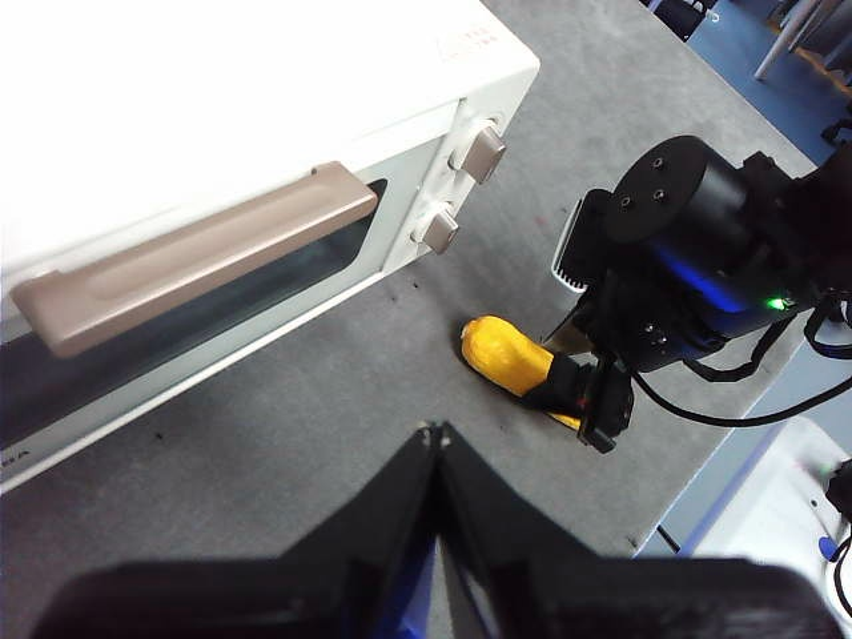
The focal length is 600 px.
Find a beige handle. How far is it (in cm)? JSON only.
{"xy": [77, 309], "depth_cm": 19.5}
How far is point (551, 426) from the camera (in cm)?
46.2
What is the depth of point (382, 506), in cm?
9.1
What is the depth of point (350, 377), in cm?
42.8
